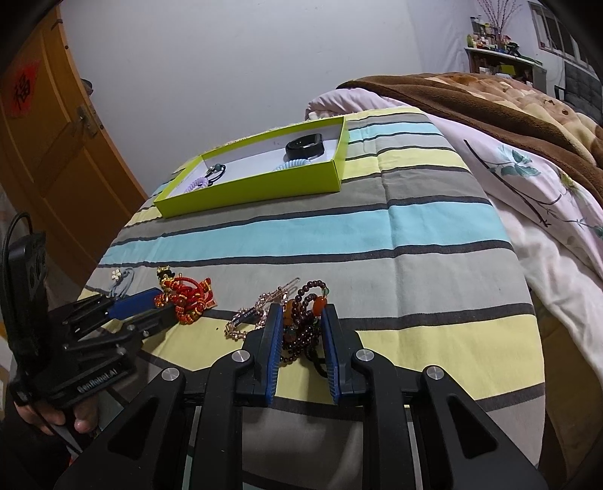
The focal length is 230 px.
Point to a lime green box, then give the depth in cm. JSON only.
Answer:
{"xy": [248, 188], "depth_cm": 24.1}

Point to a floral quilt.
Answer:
(527,196)

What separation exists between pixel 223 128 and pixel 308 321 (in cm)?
136.5

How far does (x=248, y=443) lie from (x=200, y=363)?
6.7 centimetres

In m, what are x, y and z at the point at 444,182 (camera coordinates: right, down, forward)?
(0.135, -0.067, 0.179)

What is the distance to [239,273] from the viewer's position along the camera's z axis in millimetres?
188

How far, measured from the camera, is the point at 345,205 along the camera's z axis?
0.664 ft

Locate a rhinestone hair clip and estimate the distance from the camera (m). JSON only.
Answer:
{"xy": [252, 313], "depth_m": 0.156}

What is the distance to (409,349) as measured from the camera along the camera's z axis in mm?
107

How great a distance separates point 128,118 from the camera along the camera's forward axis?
88.6cm

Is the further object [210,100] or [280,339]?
[210,100]

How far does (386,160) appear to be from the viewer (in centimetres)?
23.0

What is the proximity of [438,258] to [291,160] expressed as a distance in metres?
0.231

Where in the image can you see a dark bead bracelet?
(303, 328)

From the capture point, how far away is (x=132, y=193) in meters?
0.896

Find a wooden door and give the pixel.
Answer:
(49,150)

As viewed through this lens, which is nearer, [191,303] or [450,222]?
[450,222]

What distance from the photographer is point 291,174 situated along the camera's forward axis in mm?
216

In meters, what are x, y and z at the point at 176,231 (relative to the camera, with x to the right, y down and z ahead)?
(-0.165, -0.029, 0.279)

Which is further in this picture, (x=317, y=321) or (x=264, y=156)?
(x=264, y=156)

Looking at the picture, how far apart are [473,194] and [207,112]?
1.355 metres

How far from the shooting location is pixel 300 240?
0.191 metres
